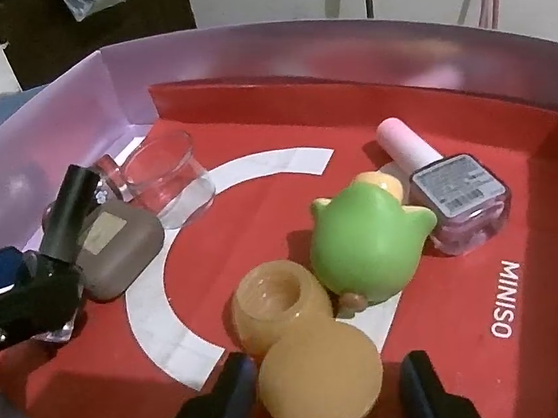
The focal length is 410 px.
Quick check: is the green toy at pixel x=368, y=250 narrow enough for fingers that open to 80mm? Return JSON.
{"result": true}
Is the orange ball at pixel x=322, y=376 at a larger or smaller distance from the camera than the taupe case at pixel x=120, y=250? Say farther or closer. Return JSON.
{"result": "closer"}
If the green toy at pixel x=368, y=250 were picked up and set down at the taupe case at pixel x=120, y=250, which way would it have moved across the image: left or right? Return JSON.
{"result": "left"}
